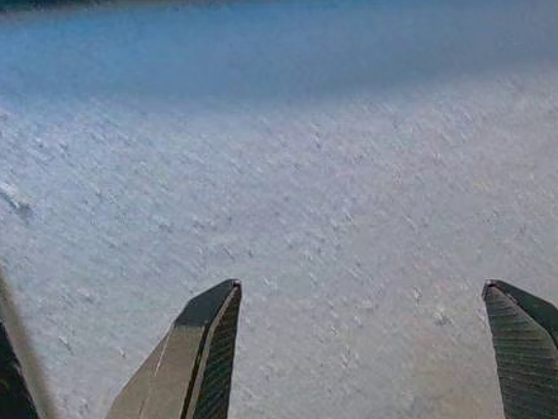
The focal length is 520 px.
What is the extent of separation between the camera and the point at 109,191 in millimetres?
213

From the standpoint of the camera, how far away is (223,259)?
23.1cm

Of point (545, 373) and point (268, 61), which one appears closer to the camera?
point (545, 373)

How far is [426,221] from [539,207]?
7.1 cm

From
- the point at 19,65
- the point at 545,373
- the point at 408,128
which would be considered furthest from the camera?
the point at 408,128

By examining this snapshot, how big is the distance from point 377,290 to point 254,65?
4.86 inches

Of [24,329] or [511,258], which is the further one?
[511,258]

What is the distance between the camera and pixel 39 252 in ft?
0.69

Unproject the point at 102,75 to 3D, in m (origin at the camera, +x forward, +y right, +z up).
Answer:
(0.203, -0.068, 0.051)

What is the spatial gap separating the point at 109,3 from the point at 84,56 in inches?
0.87

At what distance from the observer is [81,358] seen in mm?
224

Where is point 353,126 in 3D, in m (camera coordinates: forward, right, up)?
(0.235, 0.034, 0.038)

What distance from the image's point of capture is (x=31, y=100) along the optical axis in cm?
19.9

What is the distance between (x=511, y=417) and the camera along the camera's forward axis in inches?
3.76

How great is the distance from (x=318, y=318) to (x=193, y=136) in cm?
10.5

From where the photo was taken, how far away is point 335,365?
25.8cm

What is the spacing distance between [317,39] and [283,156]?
52 millimetres

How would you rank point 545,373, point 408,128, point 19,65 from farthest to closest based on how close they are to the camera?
point 408,128 → point 19,65 → point 545,373

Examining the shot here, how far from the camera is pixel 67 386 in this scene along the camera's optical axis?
0.739 ft

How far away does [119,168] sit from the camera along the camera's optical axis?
212mm

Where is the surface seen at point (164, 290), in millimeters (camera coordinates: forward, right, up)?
(227, -50, -35)

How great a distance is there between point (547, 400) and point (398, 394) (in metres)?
0.20

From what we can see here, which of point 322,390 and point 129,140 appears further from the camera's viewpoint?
point 322,390
